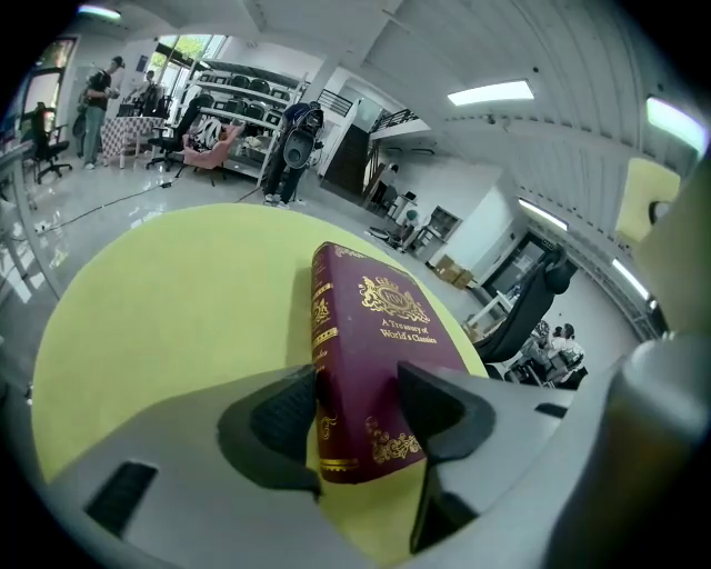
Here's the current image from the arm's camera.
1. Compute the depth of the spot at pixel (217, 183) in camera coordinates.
1.71 m
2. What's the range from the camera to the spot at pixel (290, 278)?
0.19 m
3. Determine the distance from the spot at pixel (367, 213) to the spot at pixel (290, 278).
3.75 m
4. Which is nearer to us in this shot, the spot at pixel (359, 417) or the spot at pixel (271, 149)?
the spot at pixel (359, 417)
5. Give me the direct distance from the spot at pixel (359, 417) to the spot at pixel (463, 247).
4.26 m
